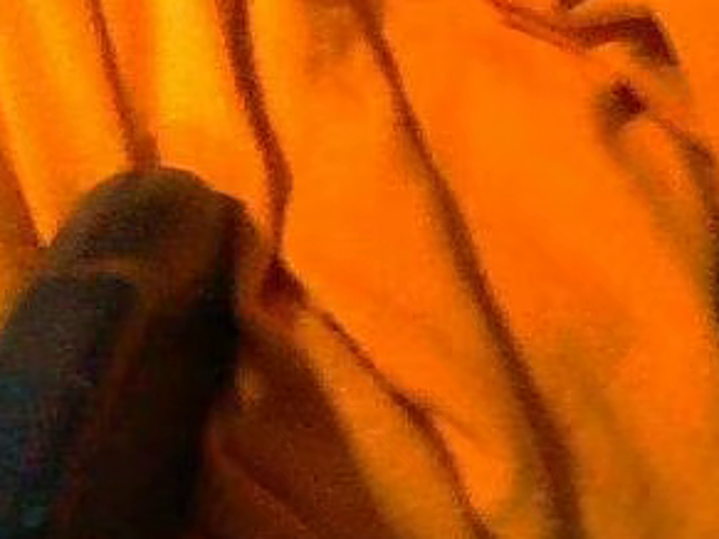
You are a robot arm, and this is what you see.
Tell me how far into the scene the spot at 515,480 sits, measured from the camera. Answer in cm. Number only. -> 8.9
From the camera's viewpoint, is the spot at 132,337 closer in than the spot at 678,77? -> yes
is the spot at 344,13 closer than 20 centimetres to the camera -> yes
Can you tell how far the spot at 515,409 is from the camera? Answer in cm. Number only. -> 9.2
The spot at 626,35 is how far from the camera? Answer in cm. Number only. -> 10.6
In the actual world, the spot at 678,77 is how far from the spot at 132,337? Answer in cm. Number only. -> 6.4
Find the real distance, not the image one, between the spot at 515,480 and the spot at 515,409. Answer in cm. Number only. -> 0.7
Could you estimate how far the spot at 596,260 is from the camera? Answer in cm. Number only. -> 9.9
